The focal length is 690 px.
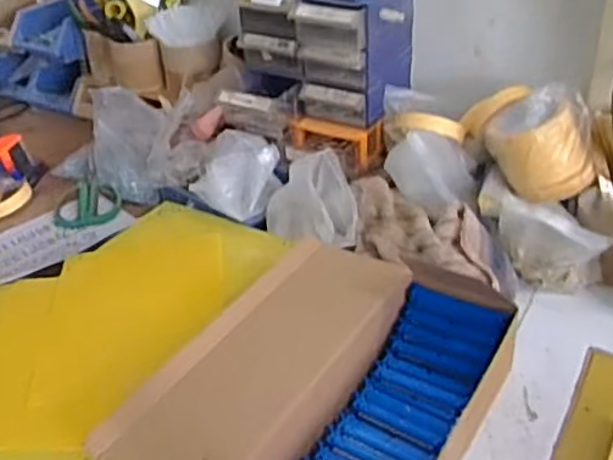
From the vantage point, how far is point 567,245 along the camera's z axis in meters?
0.87

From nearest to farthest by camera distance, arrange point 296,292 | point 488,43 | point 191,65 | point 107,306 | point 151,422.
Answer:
point 151,422, point 296,292, point 107,306, point 488,43, point 191,65

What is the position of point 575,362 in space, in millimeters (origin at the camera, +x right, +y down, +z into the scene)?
(313, 154, 800)

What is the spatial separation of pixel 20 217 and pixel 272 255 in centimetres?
47.3

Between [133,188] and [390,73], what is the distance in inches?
18.38

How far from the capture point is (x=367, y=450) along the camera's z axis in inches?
26.34

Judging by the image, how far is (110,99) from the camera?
3.999 ft

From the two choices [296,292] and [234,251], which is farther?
[234,251]

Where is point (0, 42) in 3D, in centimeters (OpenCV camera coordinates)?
(-64.0, -39.4, 144.1)

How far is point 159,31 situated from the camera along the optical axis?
122.3 cm

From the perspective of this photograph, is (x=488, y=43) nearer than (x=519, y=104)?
No

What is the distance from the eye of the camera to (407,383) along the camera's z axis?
2.417ft

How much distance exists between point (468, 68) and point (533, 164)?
236 mm

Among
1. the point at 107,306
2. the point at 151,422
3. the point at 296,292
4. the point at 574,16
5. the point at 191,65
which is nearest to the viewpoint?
the point at 151,422

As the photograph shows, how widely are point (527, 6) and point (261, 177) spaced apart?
455mm

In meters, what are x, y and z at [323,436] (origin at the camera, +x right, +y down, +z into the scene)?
(0.017, 0.204, 0.691)

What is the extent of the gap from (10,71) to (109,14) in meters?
0.43

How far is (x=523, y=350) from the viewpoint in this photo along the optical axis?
0.81 metres

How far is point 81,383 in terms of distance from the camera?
720mm

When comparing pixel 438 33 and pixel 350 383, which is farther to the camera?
pixel 438 33

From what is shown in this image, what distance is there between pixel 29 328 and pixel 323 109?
0.53m

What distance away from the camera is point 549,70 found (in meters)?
0.98

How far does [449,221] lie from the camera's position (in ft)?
2.94
